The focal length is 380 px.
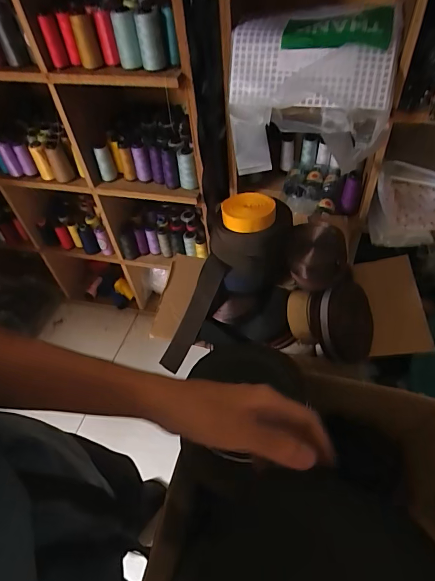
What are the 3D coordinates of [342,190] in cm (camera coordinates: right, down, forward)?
(32.1, -25.6, 97.4)

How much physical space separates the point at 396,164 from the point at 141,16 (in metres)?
0.672

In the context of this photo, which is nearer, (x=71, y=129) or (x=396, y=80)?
(x=396, y=80)

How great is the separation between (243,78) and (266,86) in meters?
0.047

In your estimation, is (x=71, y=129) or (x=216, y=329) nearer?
(x=216, y=329)

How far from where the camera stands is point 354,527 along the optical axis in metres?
0.566

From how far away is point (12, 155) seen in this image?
43.68 inches

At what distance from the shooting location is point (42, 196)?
137.5 centimetres

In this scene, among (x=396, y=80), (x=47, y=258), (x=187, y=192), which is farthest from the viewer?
(x=47, y=258)

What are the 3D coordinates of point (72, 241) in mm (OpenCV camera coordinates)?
(-521, -175, 1376)

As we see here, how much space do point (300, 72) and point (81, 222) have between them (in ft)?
3.003

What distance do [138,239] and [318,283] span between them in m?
0.817

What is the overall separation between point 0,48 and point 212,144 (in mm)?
523

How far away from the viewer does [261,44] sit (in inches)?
27.77

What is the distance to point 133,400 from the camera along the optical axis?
1.002ft

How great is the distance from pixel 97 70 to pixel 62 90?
4.05 inches

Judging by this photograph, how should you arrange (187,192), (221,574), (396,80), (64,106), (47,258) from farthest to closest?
(47,258) → (187,192) → (64,106) → (396,80) → (221,574)

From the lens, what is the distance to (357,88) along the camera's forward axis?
69.0cm

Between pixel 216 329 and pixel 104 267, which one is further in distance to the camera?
pixel 104 267

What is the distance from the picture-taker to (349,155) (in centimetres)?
75.3

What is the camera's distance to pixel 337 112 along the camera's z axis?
721mm

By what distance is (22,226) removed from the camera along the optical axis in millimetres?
1356

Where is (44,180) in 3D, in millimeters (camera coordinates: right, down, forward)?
(-514, -328, 1139)
